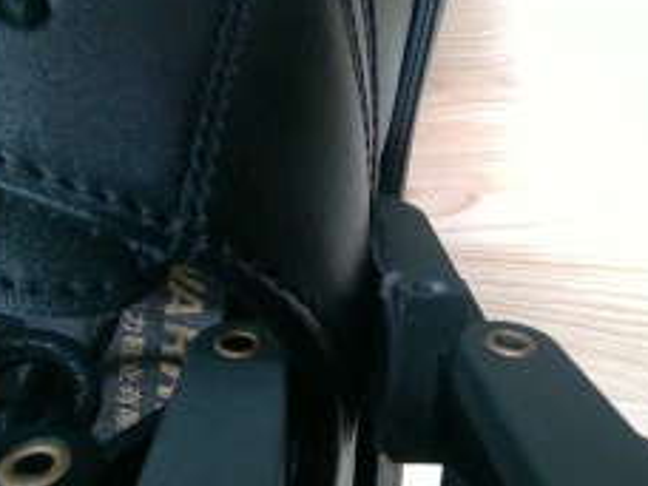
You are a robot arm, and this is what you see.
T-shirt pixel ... no T-shirt in this image
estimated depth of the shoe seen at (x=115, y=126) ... 6.5 cm
